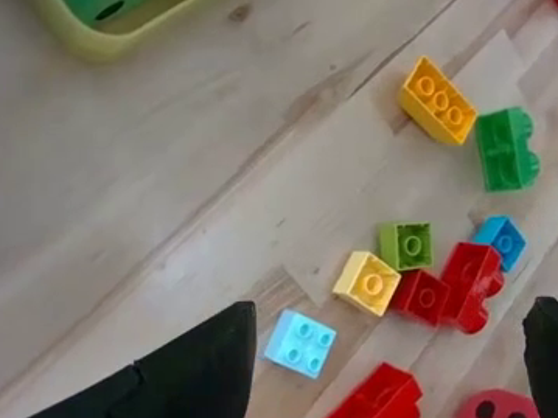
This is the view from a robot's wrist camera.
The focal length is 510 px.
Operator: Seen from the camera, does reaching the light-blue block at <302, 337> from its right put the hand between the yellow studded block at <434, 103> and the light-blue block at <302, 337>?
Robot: Yes.
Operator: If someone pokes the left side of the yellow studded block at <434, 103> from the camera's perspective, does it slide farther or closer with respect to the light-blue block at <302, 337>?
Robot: Farther.
